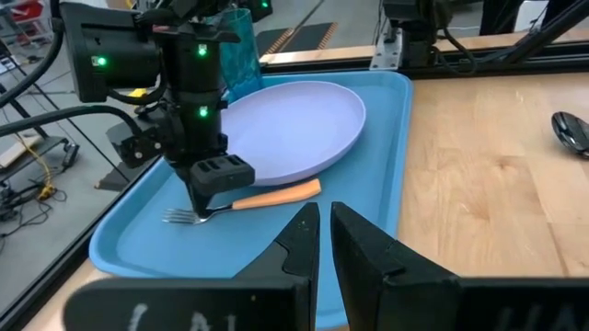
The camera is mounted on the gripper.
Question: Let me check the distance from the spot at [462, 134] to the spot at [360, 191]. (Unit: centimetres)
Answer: 16.7 cm.

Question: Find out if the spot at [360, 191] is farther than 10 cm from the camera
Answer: Yep.

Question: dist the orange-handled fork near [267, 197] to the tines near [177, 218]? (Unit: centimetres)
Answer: 12.4 cm.

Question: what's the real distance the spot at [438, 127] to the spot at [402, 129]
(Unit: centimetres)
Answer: 6.6 cm.

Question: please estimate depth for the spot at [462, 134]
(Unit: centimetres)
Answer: 39.5 cm.

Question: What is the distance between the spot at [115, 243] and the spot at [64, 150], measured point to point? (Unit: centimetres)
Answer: 261.3 cm.

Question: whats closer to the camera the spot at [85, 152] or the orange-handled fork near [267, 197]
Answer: The orange-handled fork near [267, 197].

